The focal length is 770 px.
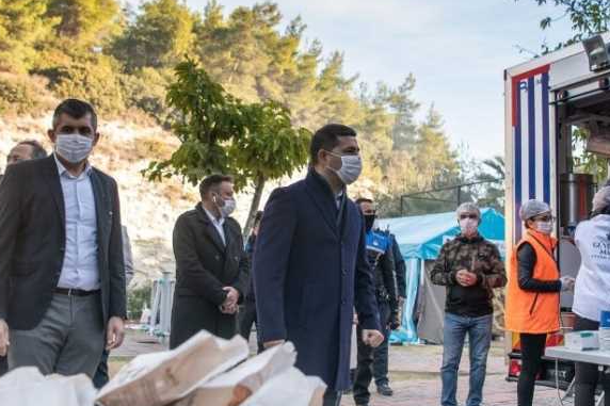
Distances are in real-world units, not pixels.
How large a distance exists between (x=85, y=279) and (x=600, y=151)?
234 inches

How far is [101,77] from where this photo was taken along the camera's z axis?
3202cm

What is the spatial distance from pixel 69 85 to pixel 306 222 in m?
29.5

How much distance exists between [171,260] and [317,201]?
24.0 m

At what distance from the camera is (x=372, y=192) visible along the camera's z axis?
37514 mm

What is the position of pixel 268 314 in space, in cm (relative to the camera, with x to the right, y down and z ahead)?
(-16, 50, 340)

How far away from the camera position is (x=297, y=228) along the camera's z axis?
355cm

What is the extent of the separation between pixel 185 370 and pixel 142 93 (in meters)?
32.2

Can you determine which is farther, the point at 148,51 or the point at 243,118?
the point at 148,51

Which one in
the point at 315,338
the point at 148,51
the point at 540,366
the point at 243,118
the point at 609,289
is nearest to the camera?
the point at 315,338

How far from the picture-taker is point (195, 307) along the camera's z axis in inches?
214

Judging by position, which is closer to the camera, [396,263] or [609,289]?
[609,289]

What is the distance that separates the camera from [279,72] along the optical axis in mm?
44596

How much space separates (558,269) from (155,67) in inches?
1241

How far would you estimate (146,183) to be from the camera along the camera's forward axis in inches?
1154

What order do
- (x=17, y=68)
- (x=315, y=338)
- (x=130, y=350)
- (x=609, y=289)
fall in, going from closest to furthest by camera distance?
1. (x=315, y=338)
2. (x=609, y=289)
3. (x=130, y=350)
4. (x=17, y=68)

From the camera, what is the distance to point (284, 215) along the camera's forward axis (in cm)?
349

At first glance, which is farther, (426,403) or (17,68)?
(17,68)

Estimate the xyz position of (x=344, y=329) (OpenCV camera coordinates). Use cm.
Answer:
(19, 59, 355)

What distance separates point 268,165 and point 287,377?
809 centimetres

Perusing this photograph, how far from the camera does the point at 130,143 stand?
31023mm

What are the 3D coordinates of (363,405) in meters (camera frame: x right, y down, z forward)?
(0.53, 1.84, 6.97)

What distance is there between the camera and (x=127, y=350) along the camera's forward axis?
12518 mm
